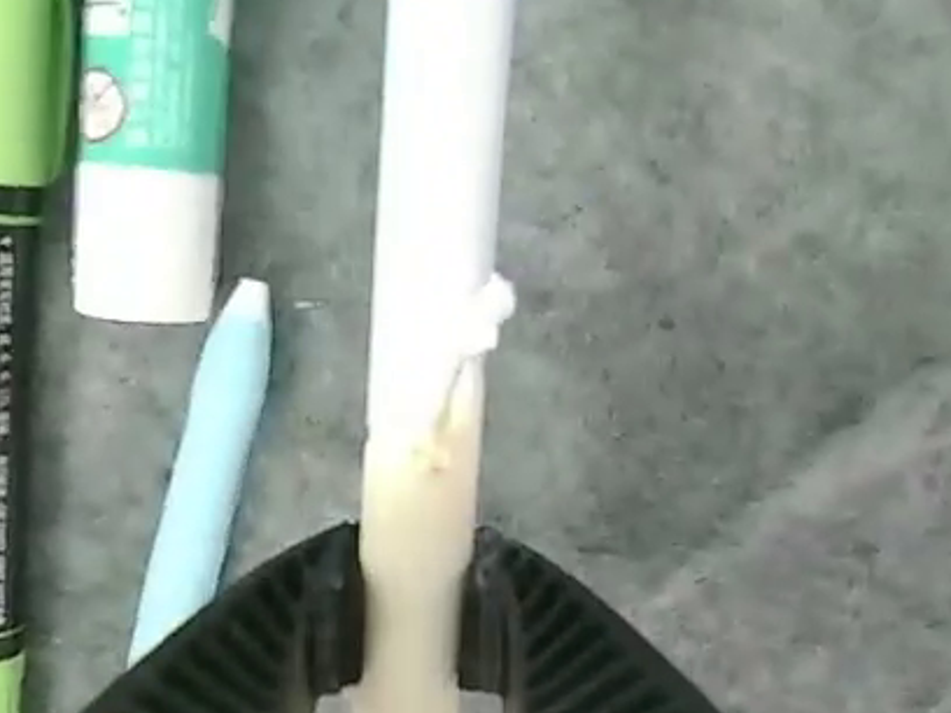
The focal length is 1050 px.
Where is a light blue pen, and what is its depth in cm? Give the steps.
Location: (224, 406)
Opposite edges: (176, 468), (241, 484)
Span in the image = sqrt((241 - 176)**2 + (484 - 468)**2) = 67 px
Real span ~ 1.1 cm
Distance = focal length * real span / span in the image = 1050 * 1.1 / 67 = 17.2 cm
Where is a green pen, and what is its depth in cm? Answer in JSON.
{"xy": [17, 22], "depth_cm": 15.6}
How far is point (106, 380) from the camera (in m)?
0.173
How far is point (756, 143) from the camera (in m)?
0.170
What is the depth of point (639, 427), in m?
0.177
